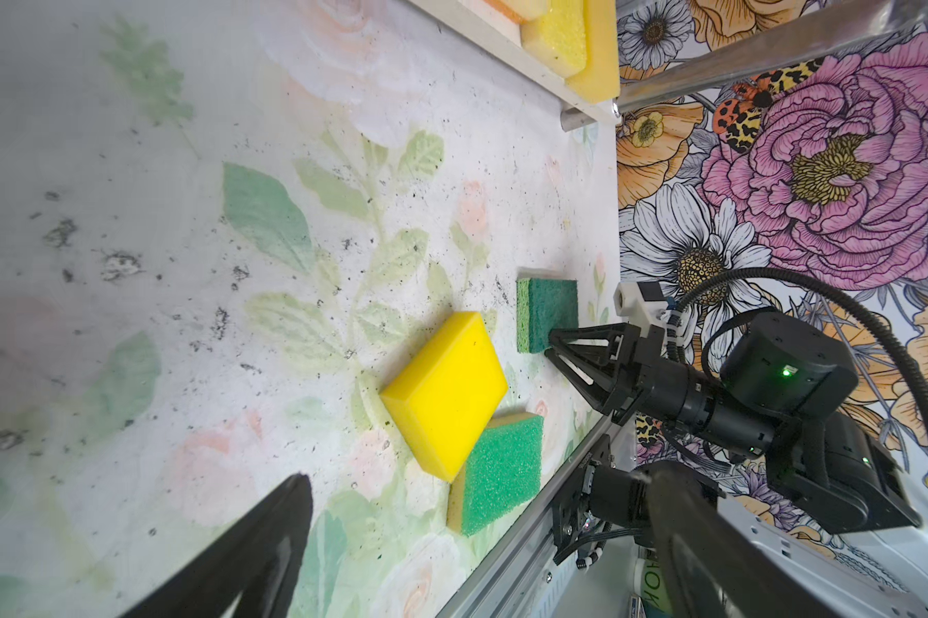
pointing line of jaws within 3 centimeters of the yellow sponge
Write 1 for yes and 0 for no.
=> 0
How far past the fingertips, in the pointing direction, is the yellow sponge? In cm, please. Roughly is fine. Just the number.
=> 11
